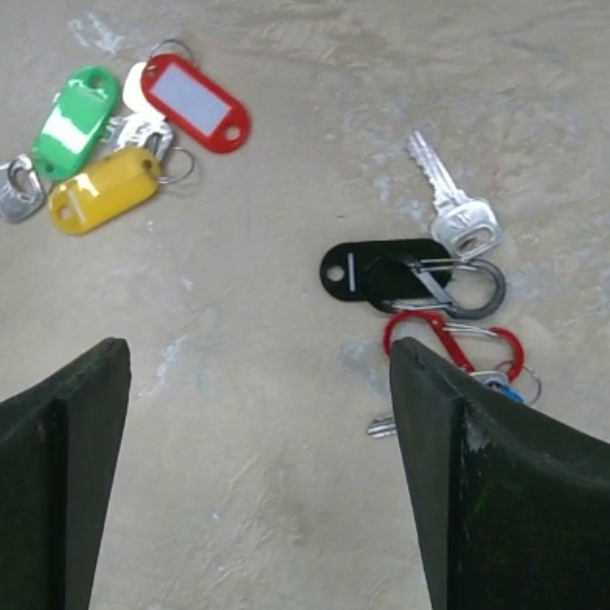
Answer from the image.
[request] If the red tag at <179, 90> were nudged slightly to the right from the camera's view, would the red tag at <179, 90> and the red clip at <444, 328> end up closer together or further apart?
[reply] closer together
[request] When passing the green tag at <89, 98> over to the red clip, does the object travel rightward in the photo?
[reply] yes
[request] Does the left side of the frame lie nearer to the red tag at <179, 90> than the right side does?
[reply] yes
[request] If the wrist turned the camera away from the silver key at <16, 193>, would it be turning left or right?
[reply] right
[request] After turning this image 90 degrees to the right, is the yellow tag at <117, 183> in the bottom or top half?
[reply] top
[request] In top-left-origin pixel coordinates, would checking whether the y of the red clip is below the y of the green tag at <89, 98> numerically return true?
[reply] no
